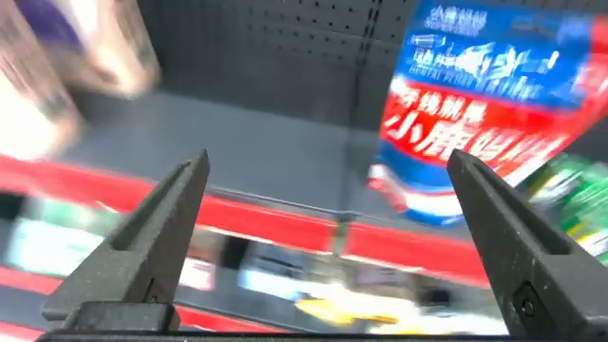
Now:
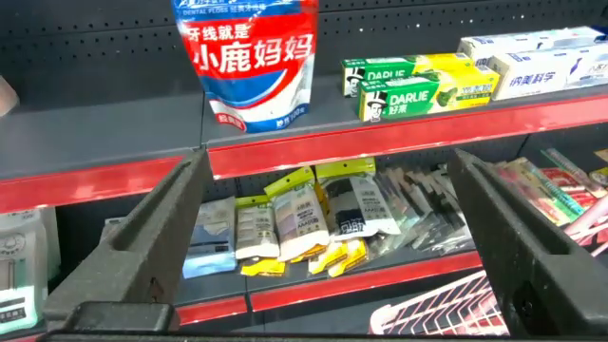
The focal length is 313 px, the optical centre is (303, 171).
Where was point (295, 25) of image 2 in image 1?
[553, 126]
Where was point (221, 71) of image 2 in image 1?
[416, 149]
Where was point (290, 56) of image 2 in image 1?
[510, 157]
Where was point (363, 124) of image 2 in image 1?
hidden
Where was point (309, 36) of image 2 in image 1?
[555, 143]
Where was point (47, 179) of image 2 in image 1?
hidden
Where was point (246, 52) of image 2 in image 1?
[463, 142]
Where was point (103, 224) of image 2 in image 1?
hidden
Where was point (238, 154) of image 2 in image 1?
[379, 233]
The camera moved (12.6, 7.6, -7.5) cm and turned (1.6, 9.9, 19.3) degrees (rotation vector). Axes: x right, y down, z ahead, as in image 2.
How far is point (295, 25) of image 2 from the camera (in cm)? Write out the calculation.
Match in image 1: (553, 126)
Lens distortion: small
Without the rotation = (553, 126) rotated by (-1.6, -9.9, -19.3) degrees = (451, 76)
Parallax in x = 451 − 295 = 156 px
Pixels from centre = 451 − 303 = 148 px
Depth = (focal length × move right − pixels from centre × move ahead) / parallax = (313 × 12.6 − 148 × (-7.5)) / 156 = (3943.8 − (-1110)) / 156 = 5053.8 / 156 = 32.4 cm
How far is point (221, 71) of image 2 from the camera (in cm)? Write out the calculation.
Match in image 1: (416, 149)
Lens distortion: small
Without the rotation = (416, 149) rotated by (-1.6, -9.9, -19.3) degrees = (347, 133)
Parallax in x = 347 − 221 = 126 px
Pixels from centre = 347 − 303 = 44 px
Depth = (focal length × move right − pixels from centre × move ahead) / parallax = (313 × 12.6 − 44 × (-7.5)) / 126 = (3943.8 − (-330)) / 126 = 4273.8 / 126 = 33.9 cm
